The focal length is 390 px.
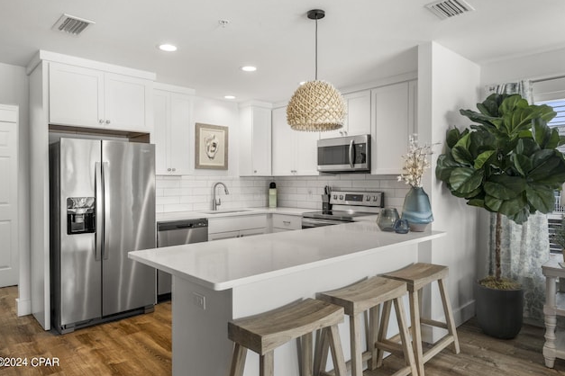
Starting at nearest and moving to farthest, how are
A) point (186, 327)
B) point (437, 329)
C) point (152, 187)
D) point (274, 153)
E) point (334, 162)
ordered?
1. point (186, 327)
2. point (437, 329)
3. point (152, 187)
4. point (334, 162)
5. point (274, 153)

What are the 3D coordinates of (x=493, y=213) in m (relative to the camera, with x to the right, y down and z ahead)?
(2.00, 0.24, 3.66)

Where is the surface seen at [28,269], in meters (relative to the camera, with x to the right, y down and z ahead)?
(-2.47, 0.79, 3.77)

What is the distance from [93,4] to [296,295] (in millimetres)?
2198

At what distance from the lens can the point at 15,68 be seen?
12.1ft

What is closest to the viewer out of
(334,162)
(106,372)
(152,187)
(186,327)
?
(186,327)

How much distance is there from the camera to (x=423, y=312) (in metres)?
3.26

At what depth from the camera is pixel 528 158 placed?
287 centimetres

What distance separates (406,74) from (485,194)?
60.5 inches

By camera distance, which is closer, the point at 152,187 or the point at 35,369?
the point at 35,369

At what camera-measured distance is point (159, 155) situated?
4501 mm

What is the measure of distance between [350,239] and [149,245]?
218 centimetres

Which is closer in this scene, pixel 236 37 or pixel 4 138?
pixel 236 37

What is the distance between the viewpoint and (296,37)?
2.98 m

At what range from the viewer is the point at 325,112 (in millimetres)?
2357

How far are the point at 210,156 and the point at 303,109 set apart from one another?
299 centimetres

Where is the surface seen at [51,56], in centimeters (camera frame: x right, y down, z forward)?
(-199, -114, 334)

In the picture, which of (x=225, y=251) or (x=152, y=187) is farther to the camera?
(x=152, y=187)

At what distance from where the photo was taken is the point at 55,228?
3.39 m

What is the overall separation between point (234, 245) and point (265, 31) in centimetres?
160

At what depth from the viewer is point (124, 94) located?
379cm

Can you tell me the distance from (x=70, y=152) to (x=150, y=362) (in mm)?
1886

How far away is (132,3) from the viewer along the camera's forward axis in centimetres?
243
